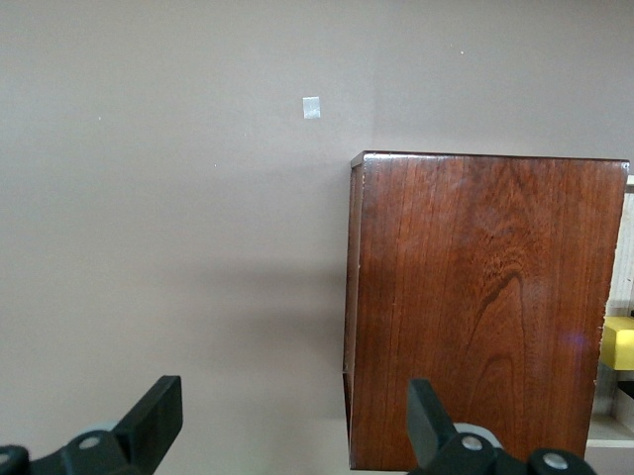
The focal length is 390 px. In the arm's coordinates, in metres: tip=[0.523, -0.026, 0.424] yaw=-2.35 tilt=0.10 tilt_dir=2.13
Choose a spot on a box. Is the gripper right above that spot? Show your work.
Box: pixel (475, 317)
Spot straight below the gripper: (319, 231)
Gap right in the picture ~ 0.162 m
Gap up in the picture ~ -0.058 m
Picture right, in the arm's axes = (cos(yaw), sin(yaw)) = (cos(-2.35), sin(-2.35)) = (-0.703, -0.711)
Picture up, in the arm's axes = (-sin(yaw), cos(yaw)) = (0.711, -0.703)
Move = gap right * picture right + gap up * picture up = 0.162 * (-0.703, -0.711) + (-0.058) * (0.711, -0.703) = (-0.155, -0.074) m
New position = tip + move = (0.523, -0.026) + (-0.155, -0.074) = (0.368, -0.100) m
Length of the move = sqrt((-0.155)**2 + (-0.074)**2) = 0.172 m
Lined up (within 0.02 m)? 0.172 >= 0.02, so no
